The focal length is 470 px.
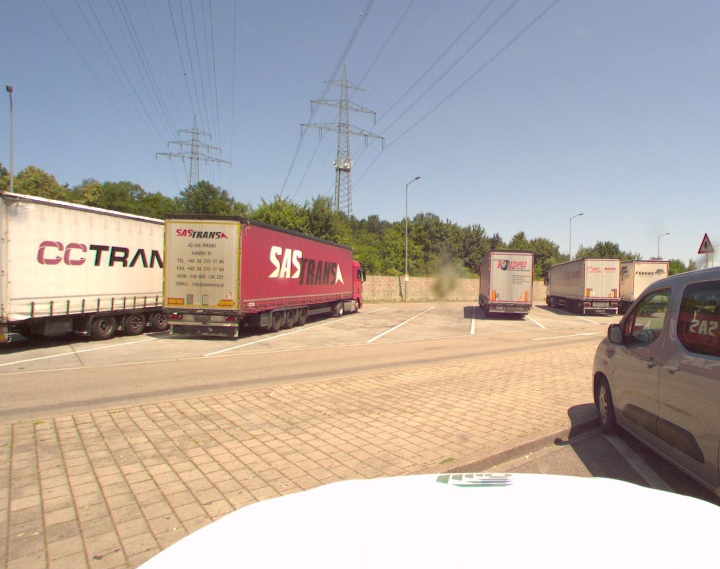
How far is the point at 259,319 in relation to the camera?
58.7ft

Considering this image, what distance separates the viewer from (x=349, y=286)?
28.7m

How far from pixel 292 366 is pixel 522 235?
62.0 m

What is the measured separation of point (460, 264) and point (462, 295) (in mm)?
5388

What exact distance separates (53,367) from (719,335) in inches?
515

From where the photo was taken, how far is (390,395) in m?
6.51

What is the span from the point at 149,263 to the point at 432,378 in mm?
13916

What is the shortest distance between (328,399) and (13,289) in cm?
1108

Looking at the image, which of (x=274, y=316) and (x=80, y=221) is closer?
(x=80, y=221)

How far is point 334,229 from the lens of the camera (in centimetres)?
4730

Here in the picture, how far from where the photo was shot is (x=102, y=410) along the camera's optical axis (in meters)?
6.29

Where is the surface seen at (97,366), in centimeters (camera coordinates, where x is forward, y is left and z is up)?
(1219, 570, -186)

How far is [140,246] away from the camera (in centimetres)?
1829

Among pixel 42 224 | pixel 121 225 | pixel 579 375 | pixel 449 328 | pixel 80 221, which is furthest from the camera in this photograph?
pixel 449 328

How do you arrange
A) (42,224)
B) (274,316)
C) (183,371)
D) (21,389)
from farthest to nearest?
(274,316)
(42,224)
(183,371)
(21,389)

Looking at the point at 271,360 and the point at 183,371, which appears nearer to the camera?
the point at 183,371

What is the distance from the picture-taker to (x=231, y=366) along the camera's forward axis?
1111 centimetres

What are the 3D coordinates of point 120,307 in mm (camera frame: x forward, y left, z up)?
(17439, 7469, -779)

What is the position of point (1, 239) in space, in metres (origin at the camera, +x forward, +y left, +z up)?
(13.79, 8.42, 1.07)

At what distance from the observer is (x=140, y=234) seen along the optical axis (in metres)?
18.2

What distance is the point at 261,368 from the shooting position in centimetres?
1061

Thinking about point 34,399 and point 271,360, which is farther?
point 271,360

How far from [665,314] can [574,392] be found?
10.8ft
